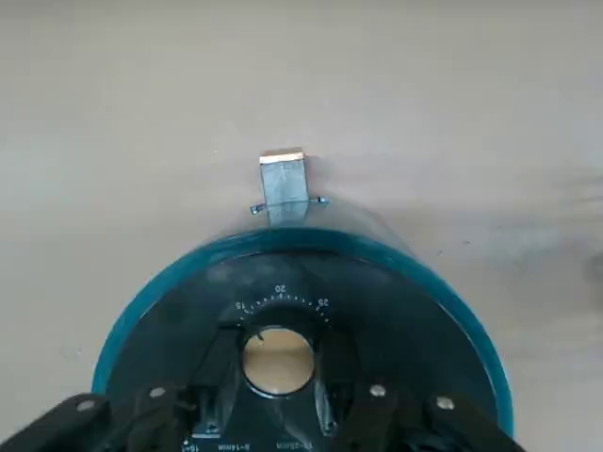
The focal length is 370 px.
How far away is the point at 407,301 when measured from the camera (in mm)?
162

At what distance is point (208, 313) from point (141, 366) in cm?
4.3

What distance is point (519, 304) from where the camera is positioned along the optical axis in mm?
424

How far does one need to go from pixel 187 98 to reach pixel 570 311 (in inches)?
19.99

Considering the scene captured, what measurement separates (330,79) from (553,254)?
324 mm

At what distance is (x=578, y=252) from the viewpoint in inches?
16.29

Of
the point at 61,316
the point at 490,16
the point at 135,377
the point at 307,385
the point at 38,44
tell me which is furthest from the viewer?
the point at 61,316

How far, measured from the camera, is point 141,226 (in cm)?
43.4

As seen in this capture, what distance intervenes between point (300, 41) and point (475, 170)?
0.242m

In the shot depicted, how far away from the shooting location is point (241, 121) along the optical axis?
41.3 cm

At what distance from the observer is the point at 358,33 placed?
39.6 centimetres

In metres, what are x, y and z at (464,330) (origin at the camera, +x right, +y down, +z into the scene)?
(0.072, 0.045, 0.164)

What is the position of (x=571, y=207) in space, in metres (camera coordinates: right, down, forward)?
(0.302, -0.025, 0.408)

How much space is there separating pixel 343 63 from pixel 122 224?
1.039 ft

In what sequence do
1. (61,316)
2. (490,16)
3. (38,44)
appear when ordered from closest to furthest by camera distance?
(490,16)
(38,44)
(61,316)

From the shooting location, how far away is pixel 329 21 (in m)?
0.395

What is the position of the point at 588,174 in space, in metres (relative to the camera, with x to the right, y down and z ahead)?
(0.317, -0.062, 0.402)

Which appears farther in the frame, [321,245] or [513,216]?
[513,216]

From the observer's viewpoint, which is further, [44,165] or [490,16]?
[44,165]

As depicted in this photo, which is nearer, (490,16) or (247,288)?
(247,288)

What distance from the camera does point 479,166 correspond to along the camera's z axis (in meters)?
0.407

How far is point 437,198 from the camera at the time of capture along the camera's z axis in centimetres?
41.4

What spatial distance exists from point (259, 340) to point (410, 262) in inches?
2.91
